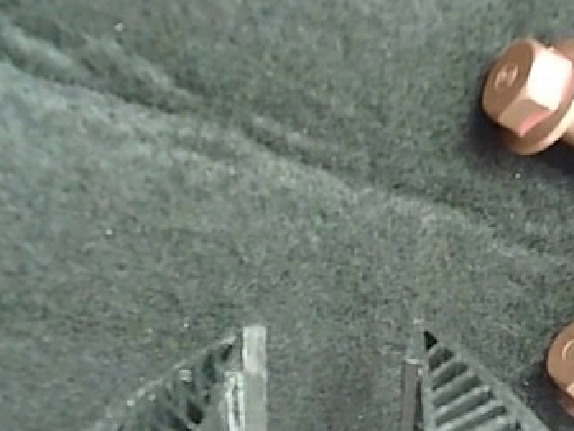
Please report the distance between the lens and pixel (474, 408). 10.1 cm from the camera.
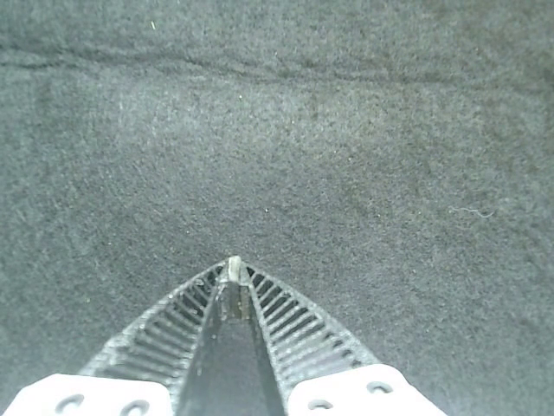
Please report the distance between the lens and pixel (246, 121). 18.1 cm from the camera.
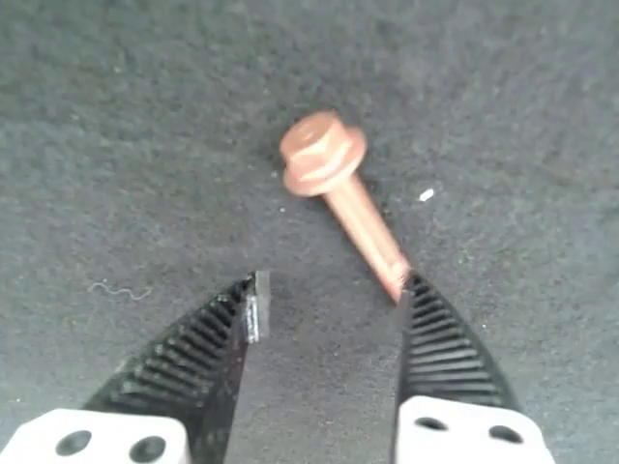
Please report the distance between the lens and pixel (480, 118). 9.7 cm from the camera.
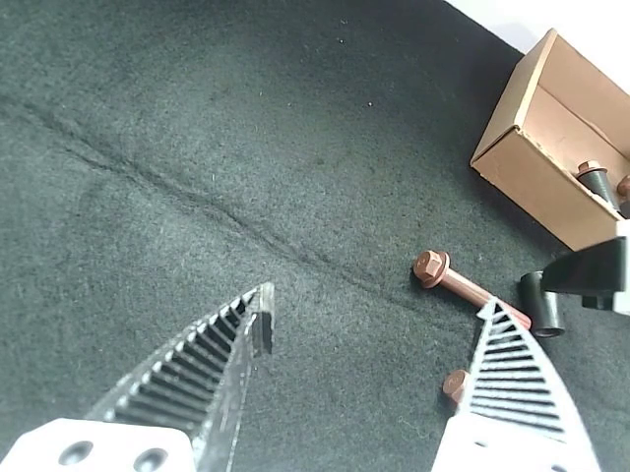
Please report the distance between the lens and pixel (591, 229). 30.4 cm from the camera.
